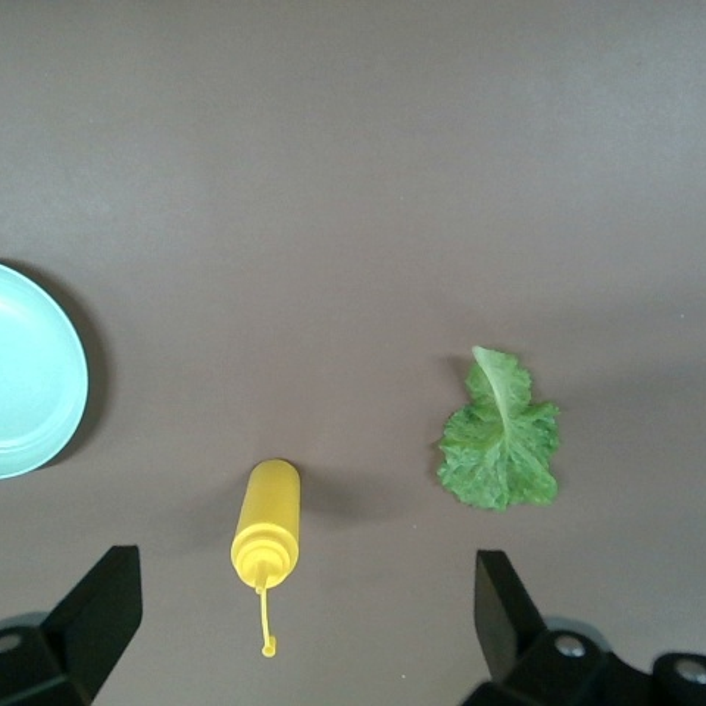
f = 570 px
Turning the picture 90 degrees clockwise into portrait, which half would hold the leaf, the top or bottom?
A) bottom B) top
A
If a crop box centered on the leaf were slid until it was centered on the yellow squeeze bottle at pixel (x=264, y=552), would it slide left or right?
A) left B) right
A
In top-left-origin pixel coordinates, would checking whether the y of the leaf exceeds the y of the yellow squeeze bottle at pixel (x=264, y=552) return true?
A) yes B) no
B
